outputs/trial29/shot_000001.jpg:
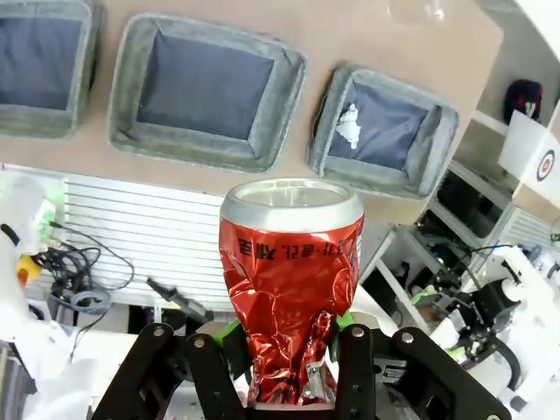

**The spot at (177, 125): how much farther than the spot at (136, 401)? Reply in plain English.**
Approximately 0.447 m.

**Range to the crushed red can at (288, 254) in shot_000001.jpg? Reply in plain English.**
Estimated at 0.103 m.

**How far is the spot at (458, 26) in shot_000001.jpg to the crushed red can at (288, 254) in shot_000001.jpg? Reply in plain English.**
Around 0.731 m.

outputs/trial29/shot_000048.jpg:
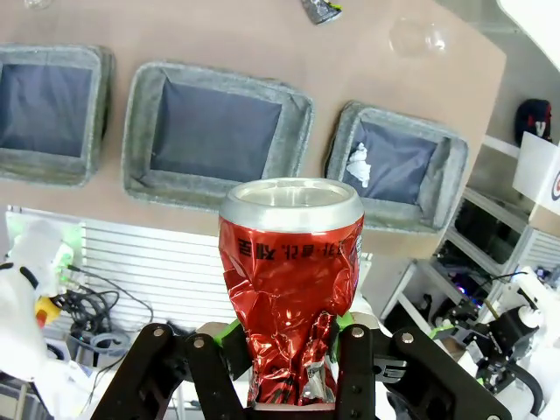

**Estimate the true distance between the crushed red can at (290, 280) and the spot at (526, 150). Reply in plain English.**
It comes to 1.669 m.

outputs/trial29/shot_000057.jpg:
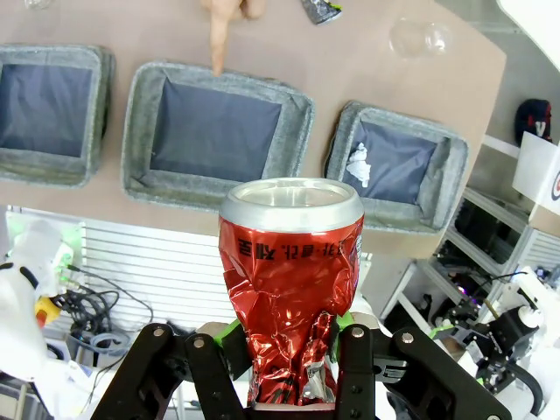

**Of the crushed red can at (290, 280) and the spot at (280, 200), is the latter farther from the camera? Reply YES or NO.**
YES

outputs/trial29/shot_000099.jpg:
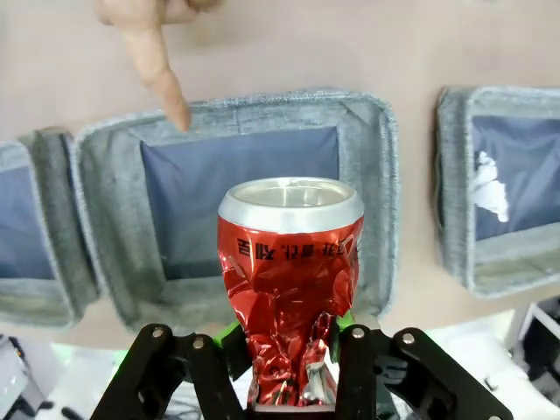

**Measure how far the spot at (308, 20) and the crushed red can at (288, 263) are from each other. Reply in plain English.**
It's about 0.286 m.

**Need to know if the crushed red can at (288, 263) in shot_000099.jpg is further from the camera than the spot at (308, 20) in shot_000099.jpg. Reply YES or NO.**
NO

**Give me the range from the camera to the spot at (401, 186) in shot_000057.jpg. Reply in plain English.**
Its depth is about 0.672 m.

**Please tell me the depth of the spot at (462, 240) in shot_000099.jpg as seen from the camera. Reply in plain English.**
That's 0.288 m.

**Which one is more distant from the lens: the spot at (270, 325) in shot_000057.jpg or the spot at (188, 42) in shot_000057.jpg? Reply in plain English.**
the spot at (188, 42) in shot_000057.jpg

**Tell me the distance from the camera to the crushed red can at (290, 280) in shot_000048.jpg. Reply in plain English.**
It's about 0.109 m away.

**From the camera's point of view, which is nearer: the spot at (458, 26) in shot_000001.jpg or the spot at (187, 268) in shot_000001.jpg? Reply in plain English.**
It's the spot at (458, 26) in shot_000001.jpg.

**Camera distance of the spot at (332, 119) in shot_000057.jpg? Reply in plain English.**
Close to 0.577 m.

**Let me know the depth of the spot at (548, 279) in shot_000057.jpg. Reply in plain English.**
Close to 1.366 m.

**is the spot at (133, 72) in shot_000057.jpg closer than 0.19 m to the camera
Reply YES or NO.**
NO

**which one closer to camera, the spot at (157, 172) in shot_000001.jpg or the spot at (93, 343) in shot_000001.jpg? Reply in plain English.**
It looks like the spot at (157, 172) in shot_000001.jpg is nearer.

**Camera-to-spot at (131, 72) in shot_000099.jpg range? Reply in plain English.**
The camera is 0.296 m from the spot at (131, 72) in shot_000099.jpg.

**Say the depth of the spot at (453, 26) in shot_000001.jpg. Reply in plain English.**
That's 0.537 m.

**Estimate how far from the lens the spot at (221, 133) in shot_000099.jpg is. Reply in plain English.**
About 0.311 m from the camera.

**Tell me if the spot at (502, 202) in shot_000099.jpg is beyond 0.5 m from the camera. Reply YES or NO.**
NO

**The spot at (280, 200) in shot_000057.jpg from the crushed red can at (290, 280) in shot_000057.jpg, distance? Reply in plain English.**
Approximately 0.036 m.

